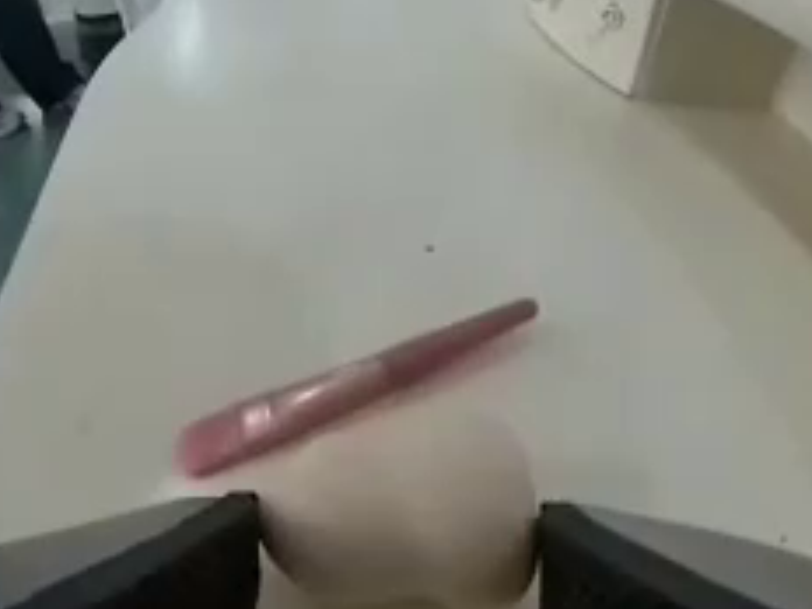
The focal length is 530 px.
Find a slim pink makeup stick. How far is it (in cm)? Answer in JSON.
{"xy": [355, 390], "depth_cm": 14.1}
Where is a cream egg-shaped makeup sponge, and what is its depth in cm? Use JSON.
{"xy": [397, 509], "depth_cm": 8.9}
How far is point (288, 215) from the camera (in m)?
0.202
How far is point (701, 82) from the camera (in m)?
0.275
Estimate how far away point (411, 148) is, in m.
0.237
